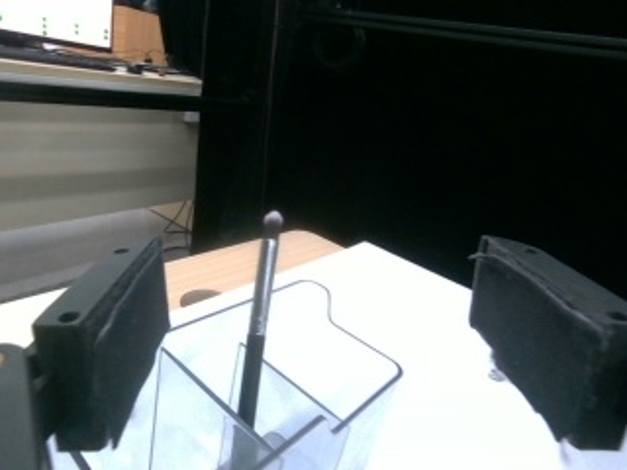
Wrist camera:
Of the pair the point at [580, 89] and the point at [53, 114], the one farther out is the point at [53, 114].
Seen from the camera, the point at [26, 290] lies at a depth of 1.4 m.
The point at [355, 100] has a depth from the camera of 1.2 m.
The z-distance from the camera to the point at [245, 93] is 1.2 m.
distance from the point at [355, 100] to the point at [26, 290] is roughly 1.3 m
